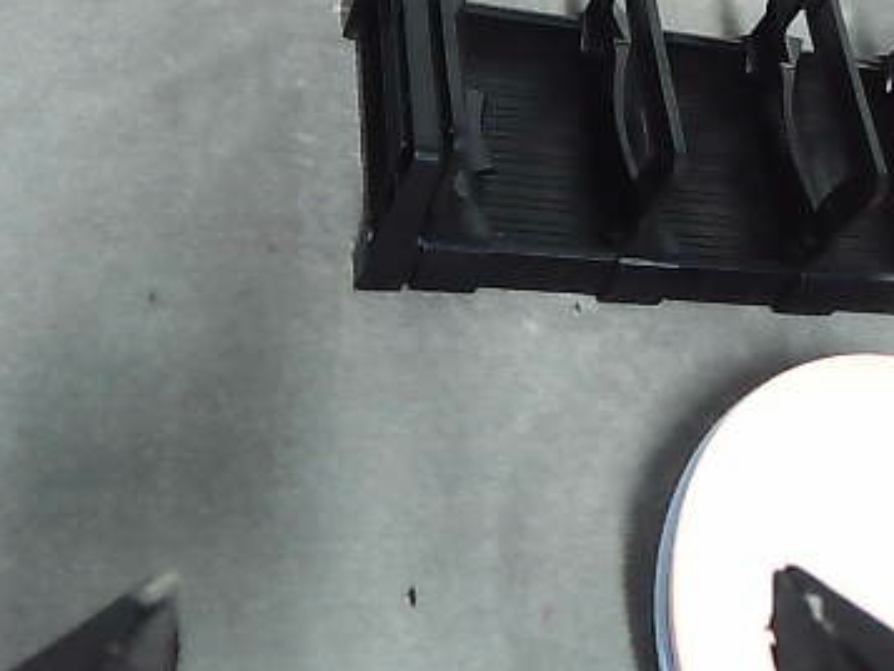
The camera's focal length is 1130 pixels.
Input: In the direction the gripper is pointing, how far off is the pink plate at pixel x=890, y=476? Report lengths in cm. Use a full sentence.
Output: The gripper's remaining advance to be level with the pink plate at pixel x=890, y=476 is 25.4 cm.
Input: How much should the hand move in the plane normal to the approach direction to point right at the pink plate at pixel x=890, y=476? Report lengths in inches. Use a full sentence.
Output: To center the pink plate at pixel x=890, y=476 on the tool axis, the gripper moves 5.7 in right and 4.6 in down.
